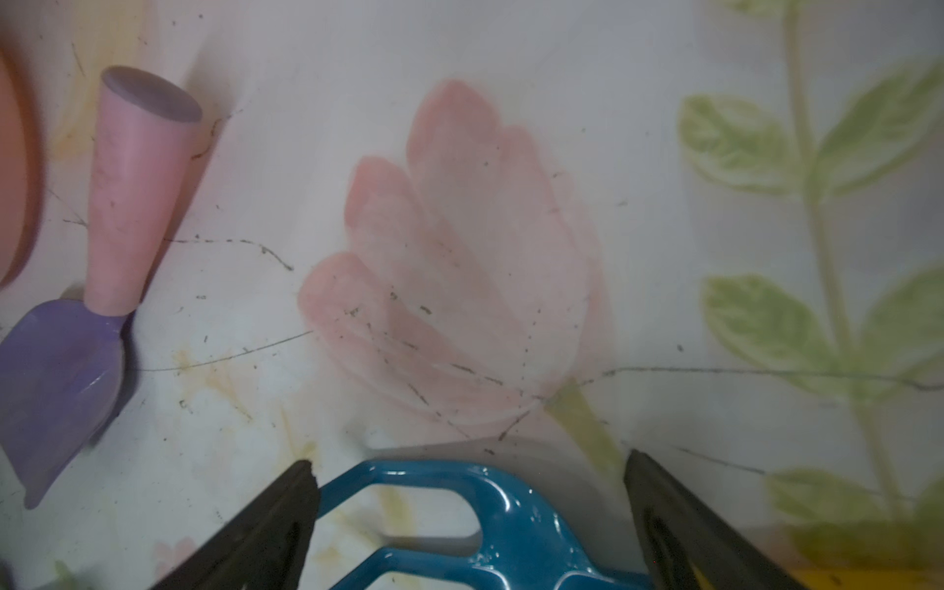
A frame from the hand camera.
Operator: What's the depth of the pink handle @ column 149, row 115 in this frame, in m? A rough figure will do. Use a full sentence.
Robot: In camera coordinates, the pink handle @ column 149, row 115 has a depth of 0.11 m.
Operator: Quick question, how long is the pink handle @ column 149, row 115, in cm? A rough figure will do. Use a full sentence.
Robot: Along its longest axis, the pink handle @ column 149, row 115 measures 10 cm.
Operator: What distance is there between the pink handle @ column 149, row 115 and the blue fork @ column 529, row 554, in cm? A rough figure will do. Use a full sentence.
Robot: The distance from the pink handle @ column 149, row 115 to the blue fork @ column 529, row 554 is 18 cm.
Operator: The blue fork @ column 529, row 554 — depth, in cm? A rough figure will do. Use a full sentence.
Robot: The distance from the camera to the blue fork @ column 529, row 554 is 10 cm.
